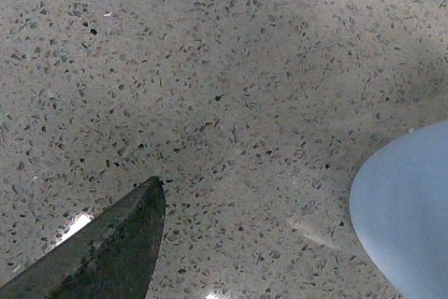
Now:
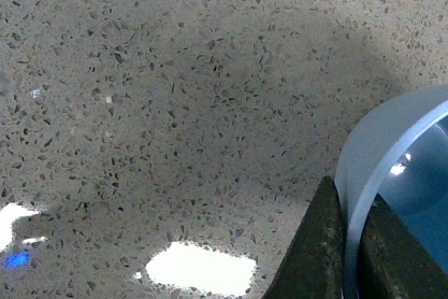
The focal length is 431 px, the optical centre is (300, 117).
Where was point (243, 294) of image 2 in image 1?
out of view
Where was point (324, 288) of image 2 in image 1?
on the gripper
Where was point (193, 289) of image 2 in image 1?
out of view
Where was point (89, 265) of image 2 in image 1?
out of view
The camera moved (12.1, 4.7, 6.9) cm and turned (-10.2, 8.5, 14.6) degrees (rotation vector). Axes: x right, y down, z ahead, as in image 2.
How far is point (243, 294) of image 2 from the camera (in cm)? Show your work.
Same point in image 1: out of view, so can't triangulate
Depth by eye ≈ 17.2 cm
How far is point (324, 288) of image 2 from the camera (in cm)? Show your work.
Same point in image 1: it moves with the camera, so can't triangulate
Depth by eye ≈ 6.7 cm
